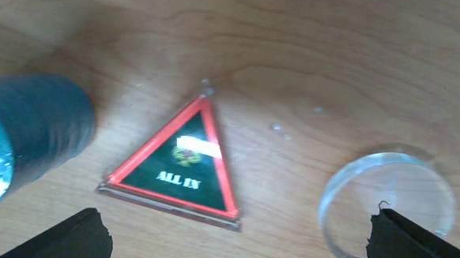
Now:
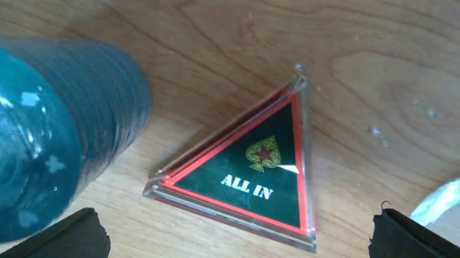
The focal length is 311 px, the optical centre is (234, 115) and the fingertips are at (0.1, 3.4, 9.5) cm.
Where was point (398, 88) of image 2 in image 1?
[287, 92]
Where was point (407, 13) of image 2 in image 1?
[280, 33]
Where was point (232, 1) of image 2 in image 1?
[146, 36]
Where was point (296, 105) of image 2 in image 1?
[206, 111]
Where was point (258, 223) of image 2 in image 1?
[192, 210]
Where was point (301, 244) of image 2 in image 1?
[231, 226]
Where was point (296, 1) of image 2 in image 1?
[194, 32]
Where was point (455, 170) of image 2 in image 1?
[347, 155]
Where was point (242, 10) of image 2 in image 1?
[154, 42]
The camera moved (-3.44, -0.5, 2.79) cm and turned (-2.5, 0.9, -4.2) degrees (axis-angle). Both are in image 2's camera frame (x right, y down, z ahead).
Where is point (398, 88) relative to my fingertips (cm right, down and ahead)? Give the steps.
Same point in image 1: (287, 92)
Lens distortion: small
With the camera's turn undone = (287, 92) rotated by (2.5, -0.9, 4.2) degrees = (284, 82)
Disparity in x = 284 − 398 = -114 px
Pixels from centre = 284 − 234 = 50 px
Depth = (focal length × move right − pixels from centre × move ahead) / disparity = (311 × (-3.44) − 50 × 2.79) / (-114) = (-1069.84 − 139.5) / (-114) = -1209.34 / (-114) = 10.6 cm
Right of the camera = (x − centre x) × depth / focal length = (398 − 234) × 10.6 / 311 = 5.6 cm
Down from the camera = (y − centre y) × depth / focal length = (88 − 115) × 10.6 / 311 = -0.9 cm
Offset = (right, down, depth) − fingertips = (5.6, -0.9, 10.6) − (0.1, 3.4, 9.5) = (5.5, -4.3, 1.1) cm
Between the fingers? no
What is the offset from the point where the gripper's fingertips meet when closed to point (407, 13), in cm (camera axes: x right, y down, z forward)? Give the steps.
Same point in image 1: (280, 33)
Lens distortion: small
With the camera's turn undone = (280, 33) rotated by (2.5, -0.9, 4.2) degrees = (282, 22)
Disparity in x = 282 − 407 = -125 px
Pixels from centre = 282 − 234 = 48 px
Depth = (focal length × move right − pixels from centre × move ahead) / disparity = (311 × (-3.44) − 48 × 2.79) / (-125) = (-1069.84 − 133.92) / (-125) = -1203.76 / (-125) = 9.6 cm
Right of the camera = (x − centre x) × depth / focal length = (407 − 234) × 9.6 / 311 = 5.3 cm
Down from the camera = (y − centre y) × depth / focal length = (13 − 115) × 9.6 / 311 = -3.1 cm
Offset = (right, down, depth) − fingertips = (5.3, -3.1, 9.6) − (0.1, 3.4, 9.5) = (5.2, -6.5, 0.1) cm
Between the fingers? no
